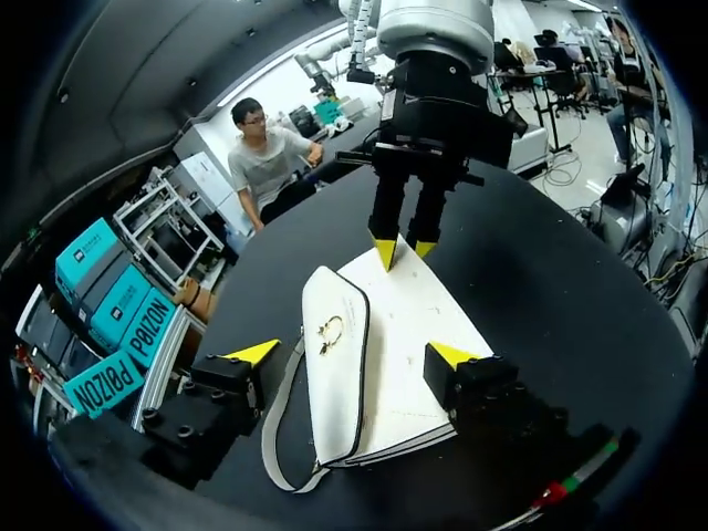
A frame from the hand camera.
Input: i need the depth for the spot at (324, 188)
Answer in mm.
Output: Somewhere near 700 mm.
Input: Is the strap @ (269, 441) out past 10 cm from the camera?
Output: Yes
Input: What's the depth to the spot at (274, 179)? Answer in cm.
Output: I'd say 139.7 cm.
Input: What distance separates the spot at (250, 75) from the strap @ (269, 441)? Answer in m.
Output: Estimated: 5.391 m.
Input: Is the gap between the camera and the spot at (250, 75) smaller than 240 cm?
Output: No
